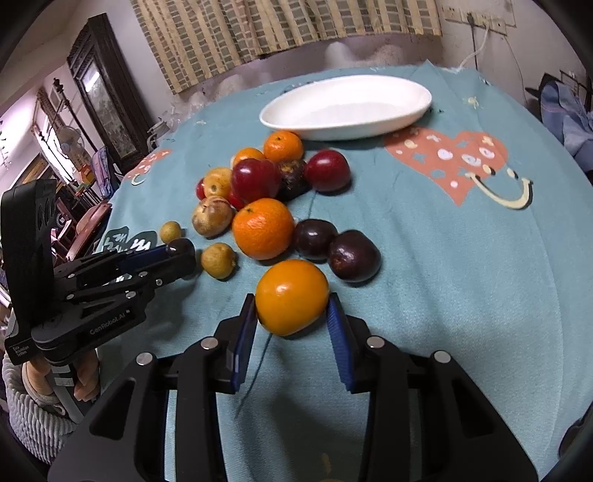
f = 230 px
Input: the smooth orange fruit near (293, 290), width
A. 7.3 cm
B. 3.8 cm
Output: B.
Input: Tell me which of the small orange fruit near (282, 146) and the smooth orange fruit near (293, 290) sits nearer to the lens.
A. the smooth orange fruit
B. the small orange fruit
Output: A.
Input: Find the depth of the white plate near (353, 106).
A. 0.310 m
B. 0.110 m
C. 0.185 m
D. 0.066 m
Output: A.
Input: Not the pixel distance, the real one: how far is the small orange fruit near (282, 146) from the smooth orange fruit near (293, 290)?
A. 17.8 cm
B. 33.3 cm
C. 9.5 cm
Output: A.
